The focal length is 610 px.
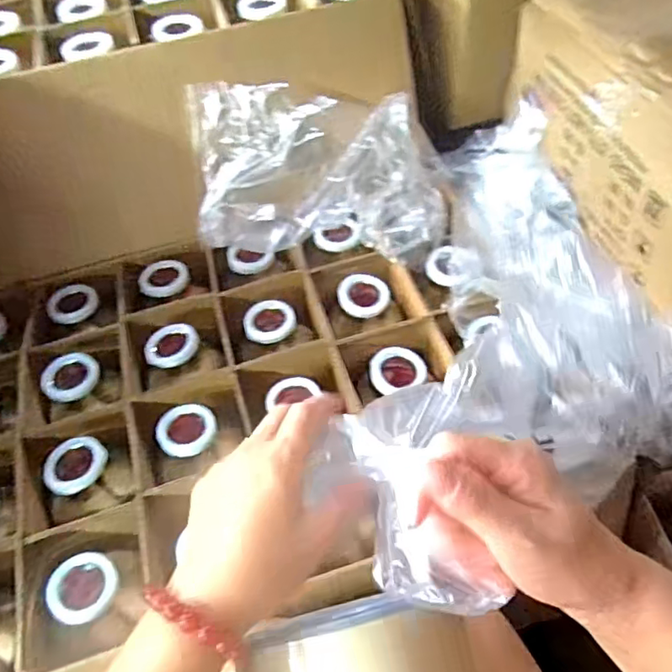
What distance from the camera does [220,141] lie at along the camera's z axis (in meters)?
0.73

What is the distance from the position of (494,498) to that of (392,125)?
22.97 inches

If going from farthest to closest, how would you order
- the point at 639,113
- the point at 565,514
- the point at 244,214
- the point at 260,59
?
the point at 260,59, the point at 244,214, the point at 639,113, the point at 565,514

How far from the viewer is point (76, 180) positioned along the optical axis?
773mm

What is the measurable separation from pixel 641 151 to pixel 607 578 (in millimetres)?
449

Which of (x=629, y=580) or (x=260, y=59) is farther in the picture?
(x=260, y=59)

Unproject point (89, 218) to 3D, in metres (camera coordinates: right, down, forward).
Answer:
(-0.330, -0.157, 0.806)

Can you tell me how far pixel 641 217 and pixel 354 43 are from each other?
41.2 centimetres

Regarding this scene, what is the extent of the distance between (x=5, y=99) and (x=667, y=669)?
78.1 cm

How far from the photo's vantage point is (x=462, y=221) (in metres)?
0.73

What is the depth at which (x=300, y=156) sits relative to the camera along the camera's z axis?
0.76 meters

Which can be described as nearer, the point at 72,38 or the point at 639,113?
the point at 639,113

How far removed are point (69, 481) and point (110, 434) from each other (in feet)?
0.20

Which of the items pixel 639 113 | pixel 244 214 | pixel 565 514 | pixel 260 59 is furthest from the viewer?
pixel 260 59

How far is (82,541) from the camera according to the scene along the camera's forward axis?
2.147 ft

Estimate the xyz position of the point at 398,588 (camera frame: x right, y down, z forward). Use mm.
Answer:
(31, 127, 304)

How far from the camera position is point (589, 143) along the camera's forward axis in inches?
25.16

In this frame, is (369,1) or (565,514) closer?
(565,514)

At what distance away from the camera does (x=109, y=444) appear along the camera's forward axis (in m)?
0.60

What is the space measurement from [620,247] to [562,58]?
8.70 inches

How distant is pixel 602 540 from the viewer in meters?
0.28

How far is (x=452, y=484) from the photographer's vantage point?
0.841ft

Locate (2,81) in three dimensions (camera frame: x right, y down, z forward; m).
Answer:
(-0.371, -0.283, 0.669)
